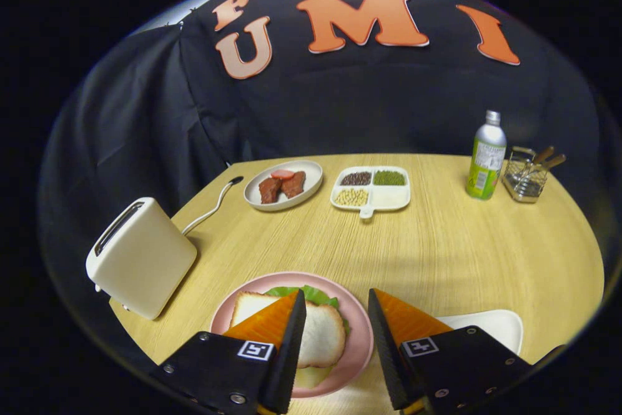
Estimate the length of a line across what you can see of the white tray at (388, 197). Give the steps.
Physical size ≈ 16.9 cm
Edges: (330, 193), (410, 190)
Size in pixels = √((410 - 330)² + (193 - 190)²) = 80 px
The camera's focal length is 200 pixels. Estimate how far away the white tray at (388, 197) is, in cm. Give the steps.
Distance from the camera = focal length × physical size / size in pixels = 200 × 16.9 / 80 = 42.2 cm
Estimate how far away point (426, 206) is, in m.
0.368
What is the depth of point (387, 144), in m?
0.640
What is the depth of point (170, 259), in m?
0.267
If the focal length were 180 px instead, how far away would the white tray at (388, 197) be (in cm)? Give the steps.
Distance from the camera = focal length × physical size / size in pixels = 180 × 16.9 / 80 = 38.0 cm
